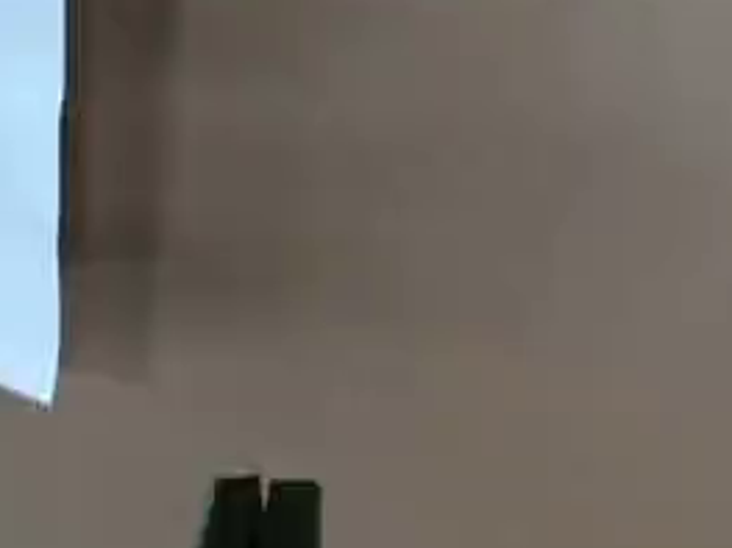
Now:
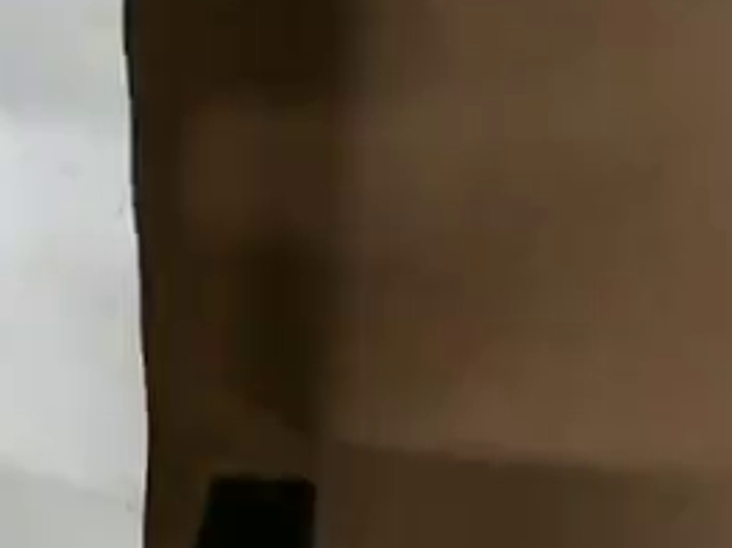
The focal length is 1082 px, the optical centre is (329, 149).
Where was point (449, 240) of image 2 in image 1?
[216, 10]
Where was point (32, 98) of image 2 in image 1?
out of view
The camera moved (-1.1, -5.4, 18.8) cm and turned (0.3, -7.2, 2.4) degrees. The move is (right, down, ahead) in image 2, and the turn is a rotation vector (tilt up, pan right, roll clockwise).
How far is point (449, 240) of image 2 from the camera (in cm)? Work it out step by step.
Match in image 1: (216, 10)
Lens distortion: small
Without the rotation = (216, 10) rotated by (-0.3, 7.2, -2.4) degrees = (347, 18)
Shift in y = 18 - 240 = -222 px
Pixels from centre = 18 - 149 = -131 px
Depth = (focal length × move down - pixels from centre × move ahead) / shift = (1082 × (-5.4) - (-131) × 18.8) / (-222) = (-5842.8 - (-2462.8)) / (-222) = -3380 / (-222) = 15.2 cm
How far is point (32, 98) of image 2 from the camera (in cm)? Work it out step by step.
Match in image 1: out of view, so can't triangulate
Estimated depth ≈ 17.0 cm
